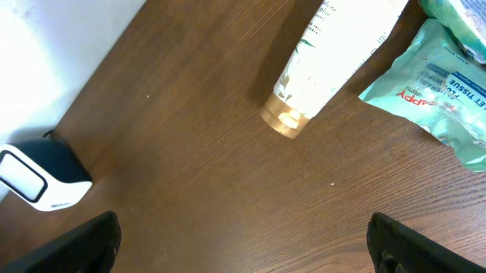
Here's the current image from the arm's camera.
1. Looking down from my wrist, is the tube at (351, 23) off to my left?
No.
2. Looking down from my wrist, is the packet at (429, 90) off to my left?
No.
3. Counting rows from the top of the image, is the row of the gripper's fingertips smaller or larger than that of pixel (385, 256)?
Smaller.
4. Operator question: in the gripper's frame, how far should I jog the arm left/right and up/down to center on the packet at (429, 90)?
14.9 cm to the right, 2.3 cm up.
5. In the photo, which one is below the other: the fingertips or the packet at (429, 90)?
The fingertips.
